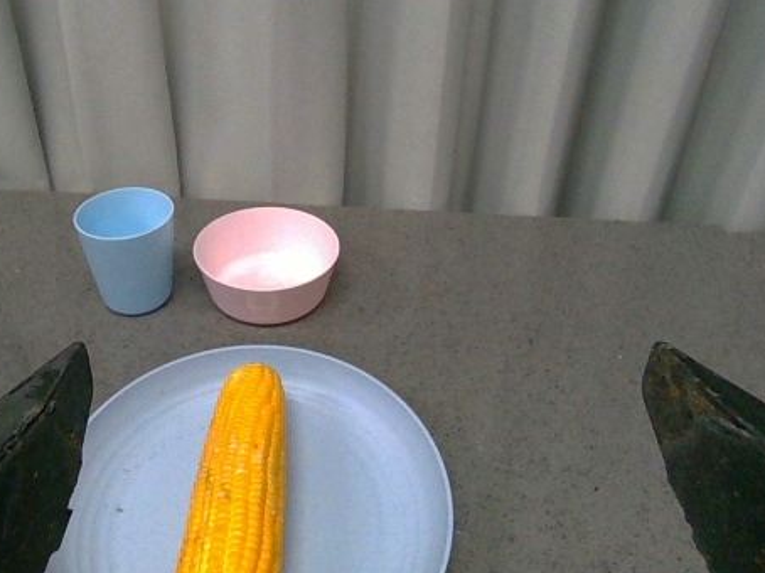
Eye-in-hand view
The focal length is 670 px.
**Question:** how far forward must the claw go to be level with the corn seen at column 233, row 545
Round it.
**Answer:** approx. 5 in

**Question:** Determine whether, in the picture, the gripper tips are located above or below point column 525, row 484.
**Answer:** above

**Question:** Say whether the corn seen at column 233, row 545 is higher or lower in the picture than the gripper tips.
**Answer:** lower

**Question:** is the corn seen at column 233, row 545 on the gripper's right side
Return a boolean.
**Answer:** false

